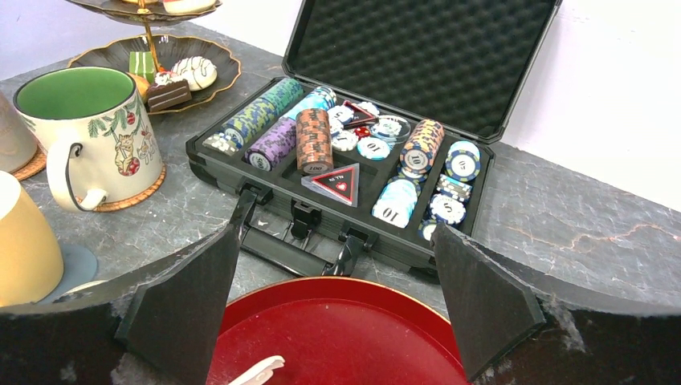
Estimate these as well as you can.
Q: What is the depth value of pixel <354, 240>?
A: 33.7 cm.
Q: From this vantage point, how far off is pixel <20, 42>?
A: 59.5 cm.
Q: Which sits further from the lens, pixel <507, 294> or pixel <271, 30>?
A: Pixel <271, 30>.
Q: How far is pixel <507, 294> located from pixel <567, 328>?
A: 2.2 cm.
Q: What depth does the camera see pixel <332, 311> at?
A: 32.4 cm.
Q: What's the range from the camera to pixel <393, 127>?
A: 45.6 cm.
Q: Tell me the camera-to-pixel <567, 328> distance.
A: 6.3 cm.
